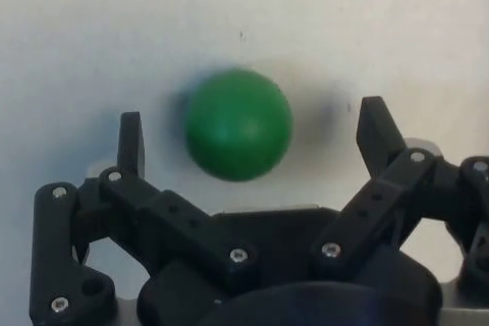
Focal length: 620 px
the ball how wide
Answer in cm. around 4.1cm
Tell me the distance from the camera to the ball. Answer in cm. around 22.4cm
